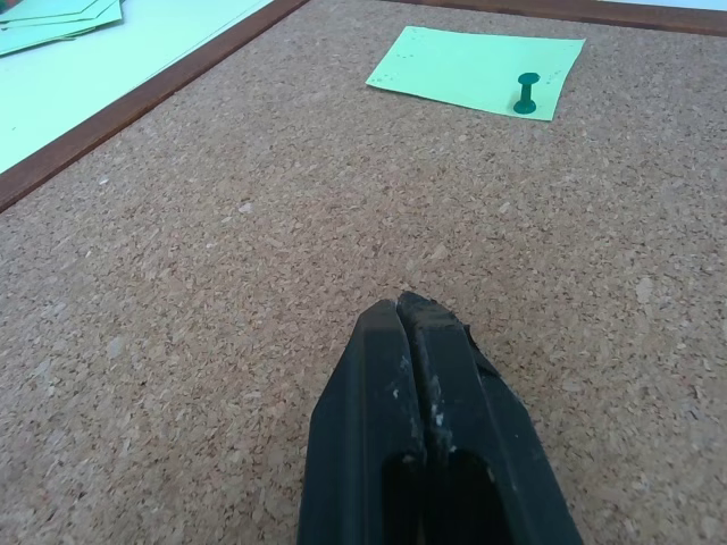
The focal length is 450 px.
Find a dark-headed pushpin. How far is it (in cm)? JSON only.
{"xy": [525, 93], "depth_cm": 15.3}
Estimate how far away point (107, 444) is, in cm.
9.5
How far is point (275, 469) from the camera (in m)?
0.089
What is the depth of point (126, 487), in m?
0.089
